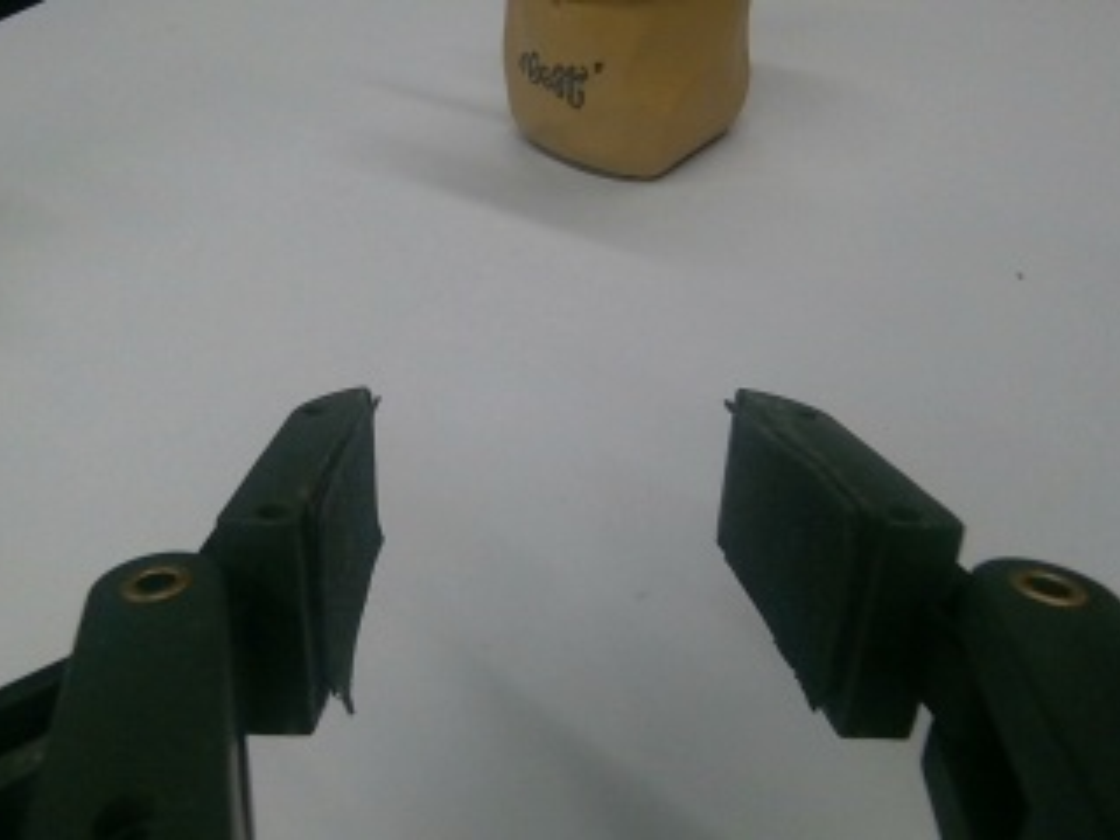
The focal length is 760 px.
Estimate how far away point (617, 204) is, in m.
0.25
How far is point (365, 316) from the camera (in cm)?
23.1
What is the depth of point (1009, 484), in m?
0.16
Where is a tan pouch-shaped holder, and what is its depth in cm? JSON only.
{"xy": [628, 68], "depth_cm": 22.6}
